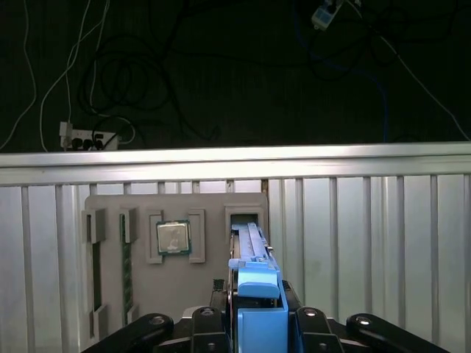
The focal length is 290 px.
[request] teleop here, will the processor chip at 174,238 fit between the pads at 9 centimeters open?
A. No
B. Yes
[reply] B
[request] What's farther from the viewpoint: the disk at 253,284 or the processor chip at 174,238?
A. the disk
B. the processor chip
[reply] B
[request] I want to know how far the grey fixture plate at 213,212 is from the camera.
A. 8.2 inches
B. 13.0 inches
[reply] B
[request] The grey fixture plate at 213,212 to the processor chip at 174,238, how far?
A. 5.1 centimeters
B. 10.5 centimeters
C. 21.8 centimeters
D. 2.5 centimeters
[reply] A
